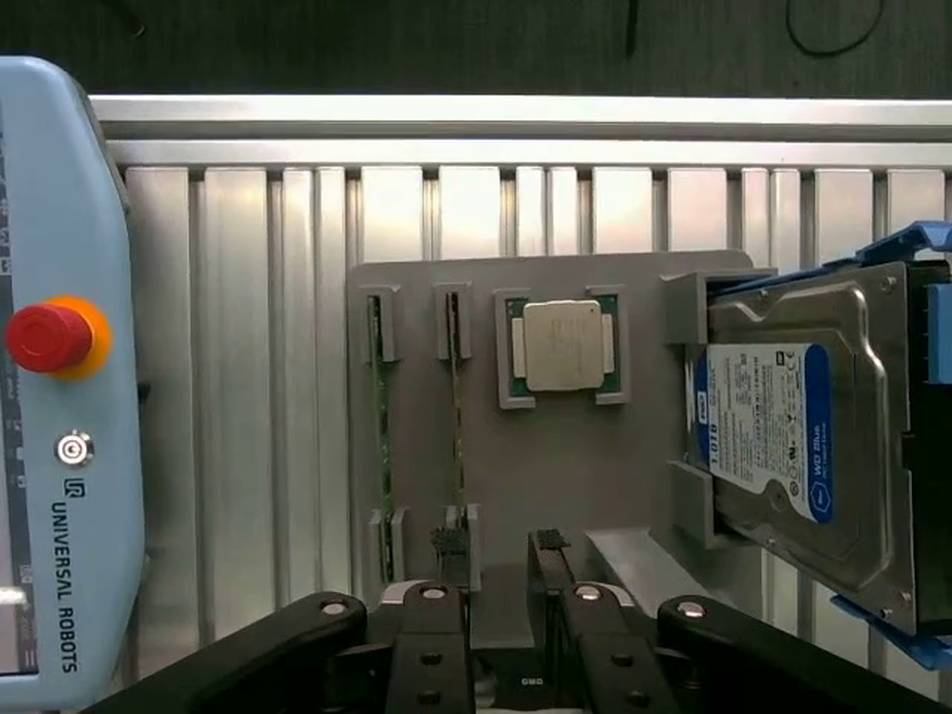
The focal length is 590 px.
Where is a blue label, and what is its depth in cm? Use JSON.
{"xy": [814, 360], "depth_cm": 18.9}
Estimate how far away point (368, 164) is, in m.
0.301
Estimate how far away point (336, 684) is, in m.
0.095
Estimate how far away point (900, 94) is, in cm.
120.2
